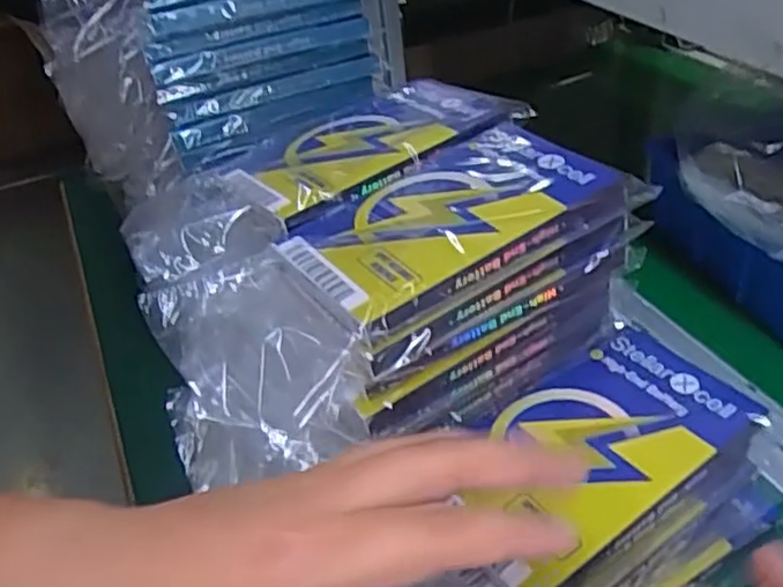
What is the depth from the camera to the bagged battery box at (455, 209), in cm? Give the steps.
Edge pixels: (324, 290), (581, 154)
Real size across the line of sight ≈ 12.3 cm
Size in the image = √((581 − 324)² + (290 − 154)²) = 291 px
Focal length ≈ 750 px
Depth = focal length × real size / size in the image = 750 × 12.3 / 291 = 31.7 cm
